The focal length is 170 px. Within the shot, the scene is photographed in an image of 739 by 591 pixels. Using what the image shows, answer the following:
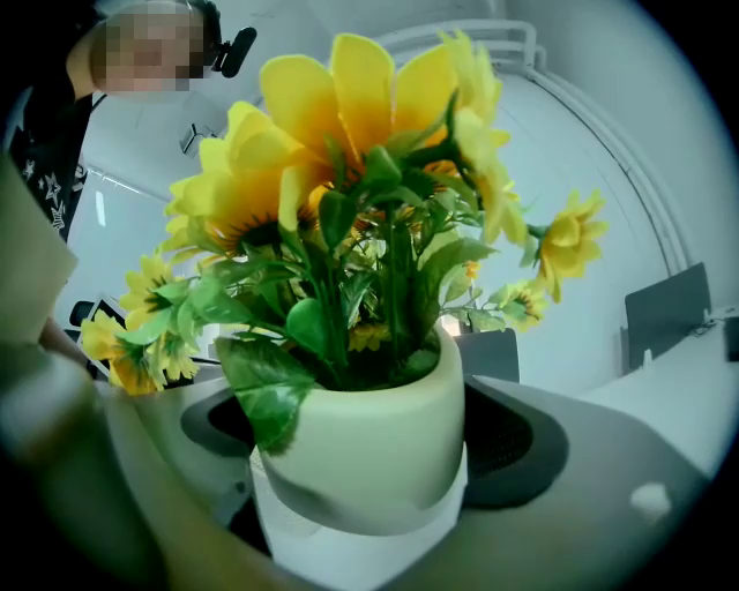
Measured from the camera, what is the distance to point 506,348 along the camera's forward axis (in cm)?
37.1

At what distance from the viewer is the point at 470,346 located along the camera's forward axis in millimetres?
412

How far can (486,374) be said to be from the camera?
38.1 cm

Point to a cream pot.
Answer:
(370, 450)
